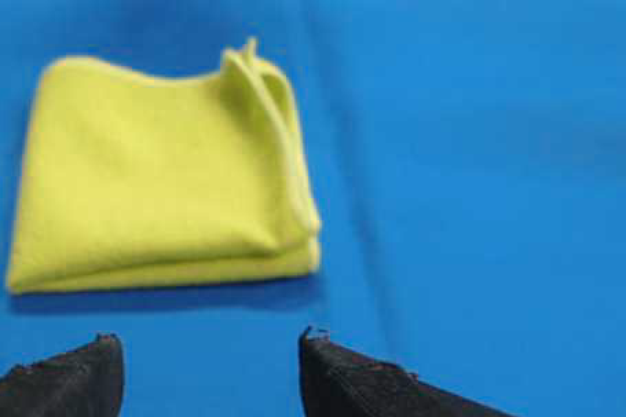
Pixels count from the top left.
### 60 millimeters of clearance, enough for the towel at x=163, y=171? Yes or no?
no

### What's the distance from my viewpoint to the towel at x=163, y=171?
42.4 centimeters

